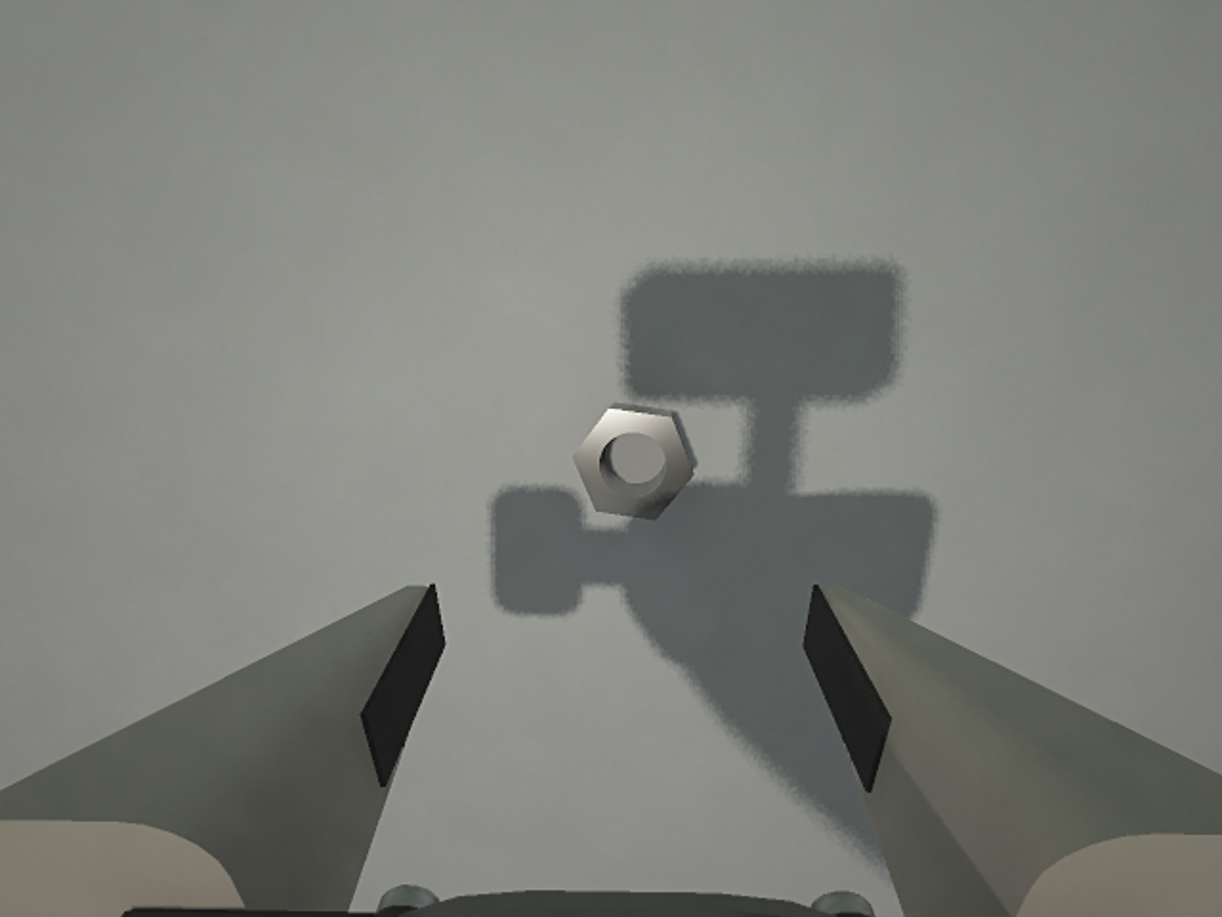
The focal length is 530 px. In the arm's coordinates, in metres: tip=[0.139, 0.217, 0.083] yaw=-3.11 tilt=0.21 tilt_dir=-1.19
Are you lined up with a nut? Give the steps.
Nut: at (623, 491)
Where the gripper would land: (636, 517)
Offset right in the image ≈ -0.004 m
Offset up in the image ≈ 0.007 m
Image right, in the arm's axes = (cos(yaw), sin(yaw)) = (cos(-3.11), sin(-3.11)) = (-1.000, -0.032)
Image up, in the arm's axes = (-sin(yaw), cos(yaw)) = (0.032, -1.000)
Move = offset right × image right + offset up × image up = -0.004 × (-1.000, -0.032) + 0.007 × (0.032, -1.000) = (0.004, -0.007) m
Goal = tip + move = (0.139, 0.217) + (0.004, -0.007) = (0.143, 0.210) m
Length of the move = √(0.004² + (-0.007)²) = 0.008 m
Lined up (within 0.02 m)? 0.008 < 0.02, so yes
